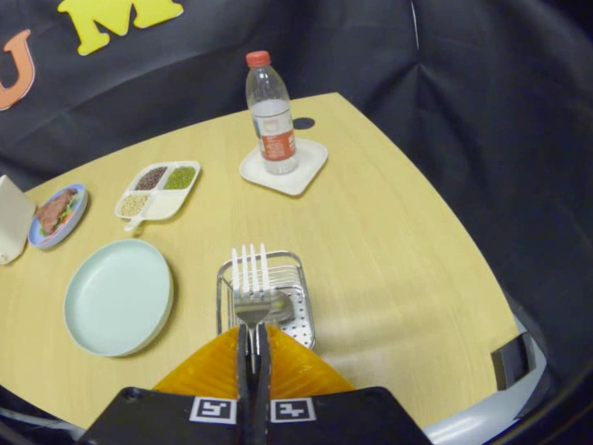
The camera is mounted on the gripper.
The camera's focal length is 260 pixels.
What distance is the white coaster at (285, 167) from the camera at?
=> Depth: 42.1 cm.
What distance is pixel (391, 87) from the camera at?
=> Depth: 76.0 cm.
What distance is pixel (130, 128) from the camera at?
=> Depth: 69.0 cm.
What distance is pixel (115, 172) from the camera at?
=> Depth: 54.9 cm.
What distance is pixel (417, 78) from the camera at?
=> Depth: 72.1 cm.
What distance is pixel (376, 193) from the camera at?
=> Depth: 39.4 cm.
